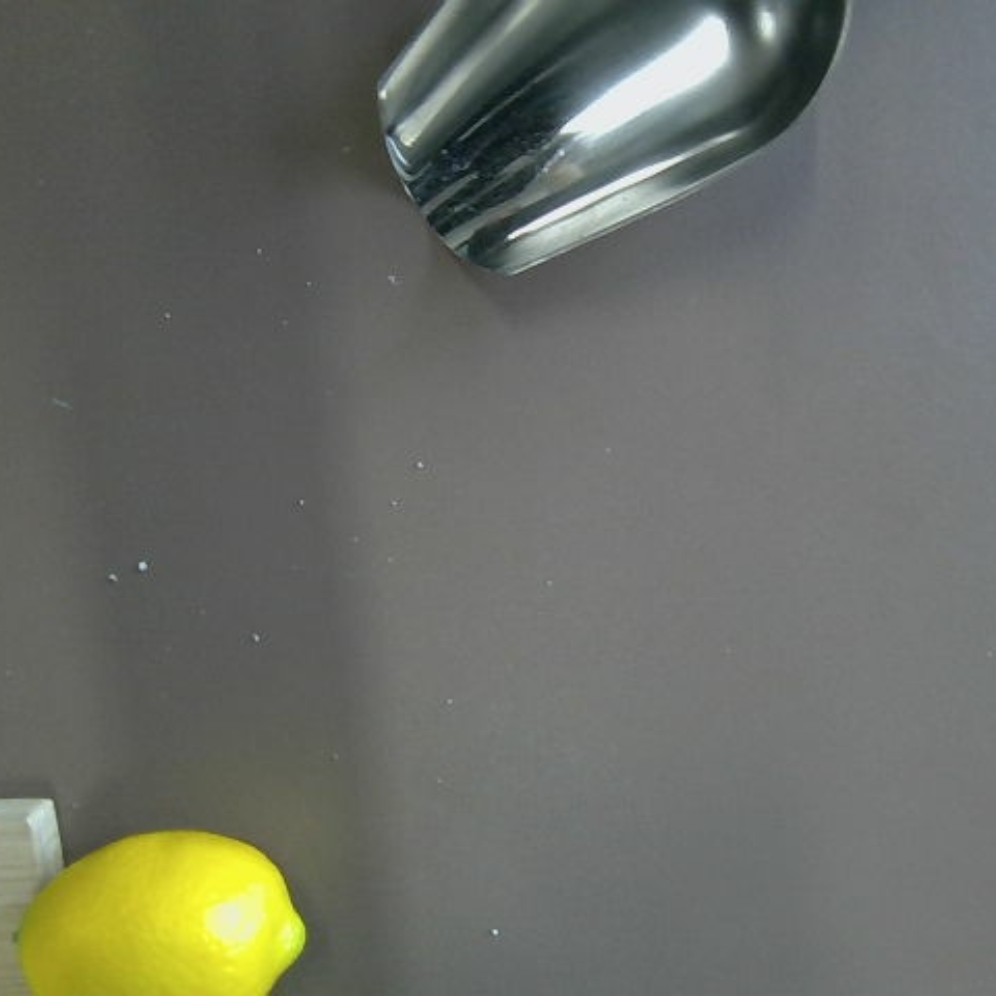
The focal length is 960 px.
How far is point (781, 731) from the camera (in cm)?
35.8
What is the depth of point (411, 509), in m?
0.336
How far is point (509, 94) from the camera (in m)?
0.290
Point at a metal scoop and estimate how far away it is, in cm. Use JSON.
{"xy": [546, 123], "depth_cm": 29.3}
